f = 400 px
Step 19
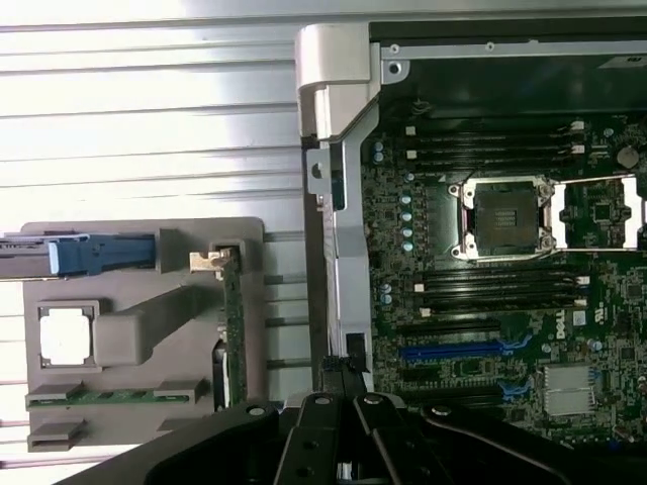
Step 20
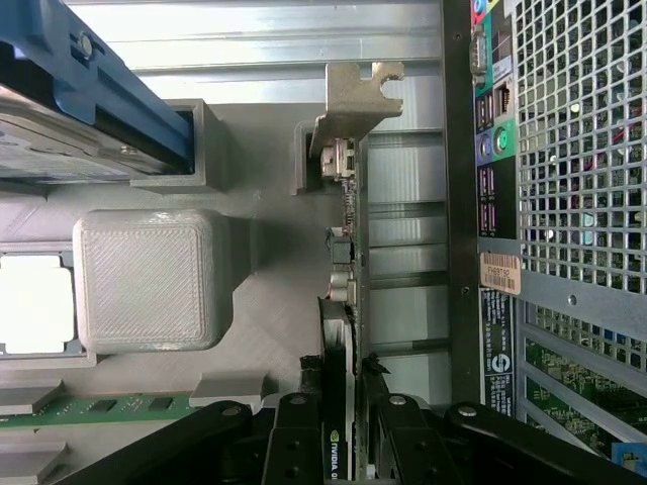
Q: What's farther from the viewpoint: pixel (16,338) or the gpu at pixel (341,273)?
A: pixel (16,338)
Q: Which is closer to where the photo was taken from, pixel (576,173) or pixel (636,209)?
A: pixel (636,209)
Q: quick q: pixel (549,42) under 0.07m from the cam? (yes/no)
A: no
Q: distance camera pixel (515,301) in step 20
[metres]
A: 0.213m
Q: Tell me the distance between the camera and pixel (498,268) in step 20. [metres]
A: 0.189m
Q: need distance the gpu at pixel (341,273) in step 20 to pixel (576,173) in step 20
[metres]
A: 0.088m
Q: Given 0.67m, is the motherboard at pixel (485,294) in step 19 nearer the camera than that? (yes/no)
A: yes
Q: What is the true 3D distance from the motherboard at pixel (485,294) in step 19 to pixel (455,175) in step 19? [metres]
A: 0.110m
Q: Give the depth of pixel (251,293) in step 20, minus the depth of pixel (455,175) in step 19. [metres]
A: -0.134m
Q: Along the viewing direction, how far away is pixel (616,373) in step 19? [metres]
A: 0.365m
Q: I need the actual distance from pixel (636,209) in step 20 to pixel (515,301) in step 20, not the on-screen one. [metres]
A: 0.111m
